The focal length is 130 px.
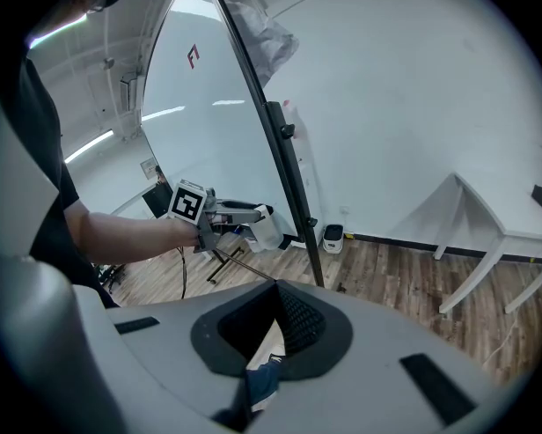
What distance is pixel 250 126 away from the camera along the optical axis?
0.244m

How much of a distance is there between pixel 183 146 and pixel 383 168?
1240 millimetres

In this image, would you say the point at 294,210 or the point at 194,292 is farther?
the point at 194,292

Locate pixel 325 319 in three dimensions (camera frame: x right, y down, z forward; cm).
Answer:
(2.7, 5.2, 5.5)

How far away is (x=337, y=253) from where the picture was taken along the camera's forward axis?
4.058 feet

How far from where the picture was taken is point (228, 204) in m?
0.327

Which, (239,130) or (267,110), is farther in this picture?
(239,130)

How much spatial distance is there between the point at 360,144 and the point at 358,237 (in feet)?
3.016

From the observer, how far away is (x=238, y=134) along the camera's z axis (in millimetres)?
274

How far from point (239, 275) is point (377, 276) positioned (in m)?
1.401

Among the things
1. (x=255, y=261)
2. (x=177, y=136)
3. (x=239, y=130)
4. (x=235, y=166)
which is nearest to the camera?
(x=239, y=130)

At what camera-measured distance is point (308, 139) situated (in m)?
0.998

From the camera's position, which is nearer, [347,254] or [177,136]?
[177,136]

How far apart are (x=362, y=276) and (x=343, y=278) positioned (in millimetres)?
164

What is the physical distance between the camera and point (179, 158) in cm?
55.2

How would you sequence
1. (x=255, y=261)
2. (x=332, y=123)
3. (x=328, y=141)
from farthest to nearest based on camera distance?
(x=255, y=261) > (x=328, y=141) > (x=332, y=123)

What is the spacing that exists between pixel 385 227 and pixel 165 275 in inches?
125.58

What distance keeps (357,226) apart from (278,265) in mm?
933

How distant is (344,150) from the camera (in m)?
0.885

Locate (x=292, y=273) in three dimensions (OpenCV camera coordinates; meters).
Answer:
(0.217, 0.571, 1.274)

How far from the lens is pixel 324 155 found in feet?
3.293

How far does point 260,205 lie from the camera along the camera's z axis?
338 millimetres

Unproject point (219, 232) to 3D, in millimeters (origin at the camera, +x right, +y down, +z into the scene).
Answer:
(-122, 37, 302)
